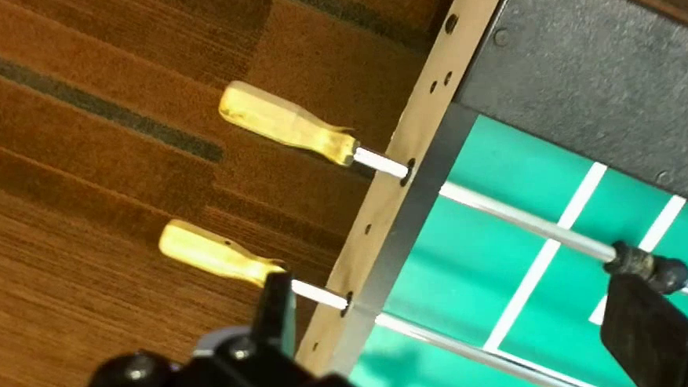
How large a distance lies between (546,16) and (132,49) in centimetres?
103.4

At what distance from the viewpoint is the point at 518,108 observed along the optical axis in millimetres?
467

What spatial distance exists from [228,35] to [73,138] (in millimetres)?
436

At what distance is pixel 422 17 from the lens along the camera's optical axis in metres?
1.27

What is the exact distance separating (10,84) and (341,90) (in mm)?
740

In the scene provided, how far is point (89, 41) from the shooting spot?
125.7 centimetres

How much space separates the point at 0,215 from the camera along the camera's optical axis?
4.504ft

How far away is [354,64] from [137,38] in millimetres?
473

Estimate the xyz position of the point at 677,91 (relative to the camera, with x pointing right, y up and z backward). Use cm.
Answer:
(26.0, 7.9, -45.8)

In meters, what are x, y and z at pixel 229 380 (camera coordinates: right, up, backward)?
(-0.021, -0.035, -0.106)

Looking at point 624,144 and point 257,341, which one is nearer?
point 257,341

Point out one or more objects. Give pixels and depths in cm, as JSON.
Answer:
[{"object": "end handle", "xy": [287, 121], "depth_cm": 49.6}]

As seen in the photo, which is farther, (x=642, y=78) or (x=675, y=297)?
(x=675, y=297)

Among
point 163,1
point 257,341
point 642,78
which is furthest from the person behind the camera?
point 163,1

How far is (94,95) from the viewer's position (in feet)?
4.26

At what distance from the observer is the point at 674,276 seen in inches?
20.72

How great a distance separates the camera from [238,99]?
487 millimetres

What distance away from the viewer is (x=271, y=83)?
4.336ft
